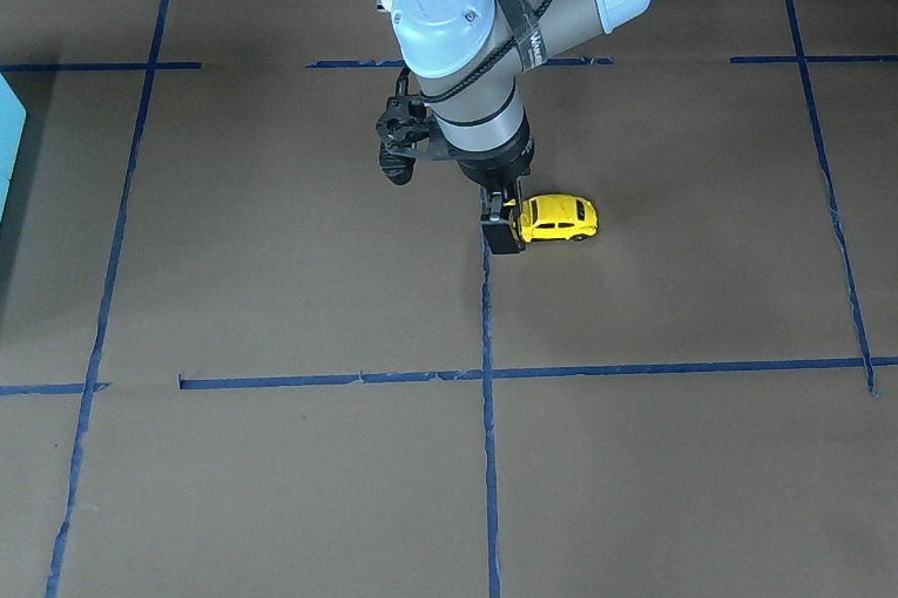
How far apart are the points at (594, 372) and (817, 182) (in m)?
0.355
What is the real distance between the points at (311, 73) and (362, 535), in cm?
54.4
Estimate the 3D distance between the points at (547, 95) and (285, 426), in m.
0.482
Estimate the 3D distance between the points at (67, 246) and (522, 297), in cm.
49.6
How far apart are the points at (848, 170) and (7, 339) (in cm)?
93.5
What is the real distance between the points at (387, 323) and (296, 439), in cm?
14.7
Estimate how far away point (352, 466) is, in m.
0.787
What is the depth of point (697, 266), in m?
0.892
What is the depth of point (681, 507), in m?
0.788
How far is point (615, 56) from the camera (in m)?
1.009
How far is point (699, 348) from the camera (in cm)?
85.2
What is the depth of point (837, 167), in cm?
95.9
